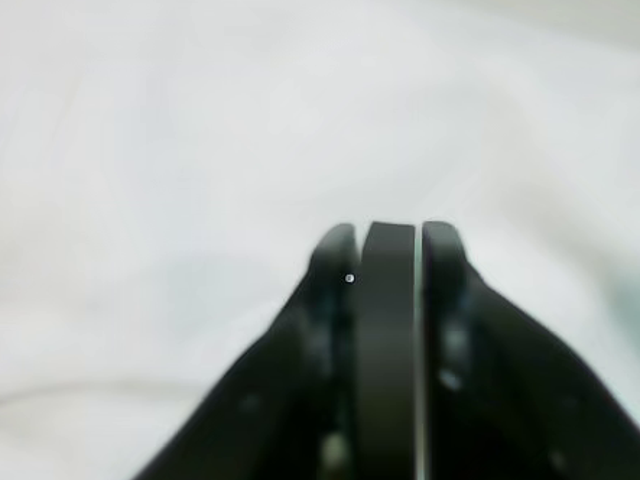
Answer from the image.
If I'm looking through this camera, how far away is the spot at pixel <33, 392> (cm)? Format: JSON -> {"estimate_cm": 20.0}
Estimate how far from the lens the spot at pixel <140, 279> is. (Unit: cm) Format: JSON -> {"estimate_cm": 20.2}
whether the spot at pixel <379, 438> is farther from the viewer than the spot at pixel <494, 68>
Format: JSON -> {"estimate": false}
